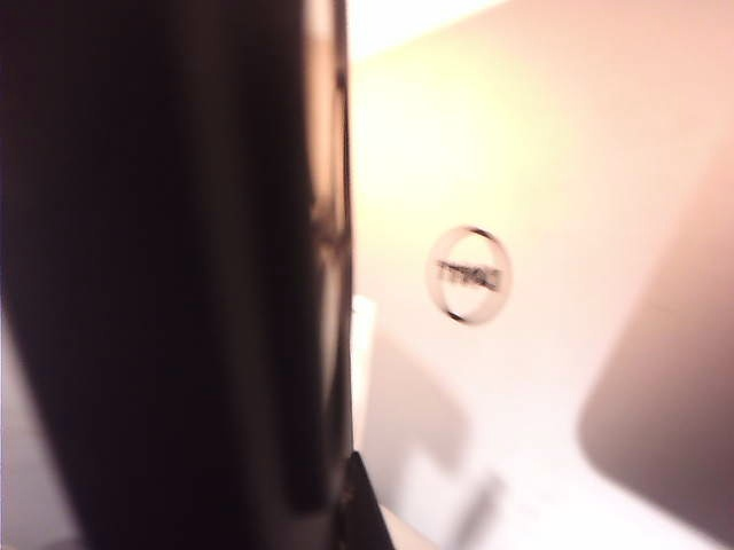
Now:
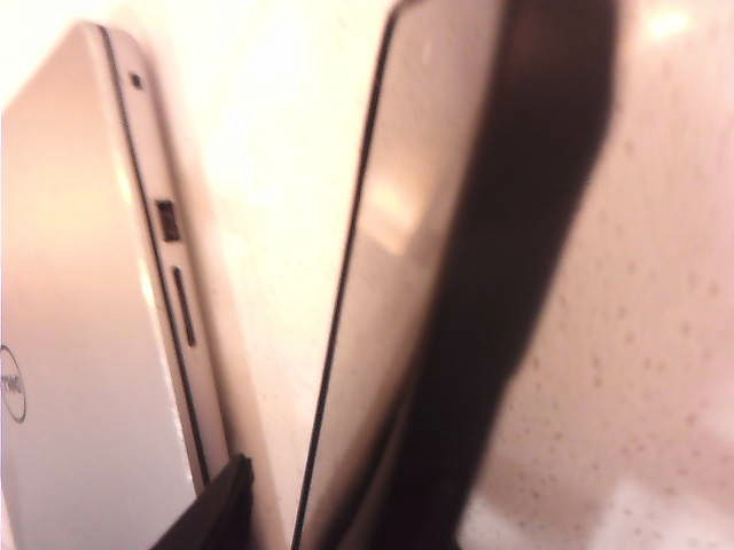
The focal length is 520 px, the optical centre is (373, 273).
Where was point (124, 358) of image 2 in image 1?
out of view
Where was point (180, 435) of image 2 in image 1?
out of view
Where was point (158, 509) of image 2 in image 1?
out of view
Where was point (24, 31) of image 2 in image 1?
out of view
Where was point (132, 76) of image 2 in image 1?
out of view
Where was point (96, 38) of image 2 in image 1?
out of view
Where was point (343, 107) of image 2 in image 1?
out of view
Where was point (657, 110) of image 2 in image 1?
out of view
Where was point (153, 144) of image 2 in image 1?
out of view
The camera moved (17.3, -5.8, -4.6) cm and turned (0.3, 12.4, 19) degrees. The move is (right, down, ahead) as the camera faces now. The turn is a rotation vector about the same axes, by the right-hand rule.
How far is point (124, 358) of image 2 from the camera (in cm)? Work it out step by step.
Match in image 1: out of view, so can't triangulate
Depth by eye ≈ 18.6 cm
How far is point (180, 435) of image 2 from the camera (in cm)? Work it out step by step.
Match in image 1: out of view, so can't triangulate
Depth by eye ≈ 16.6 cm
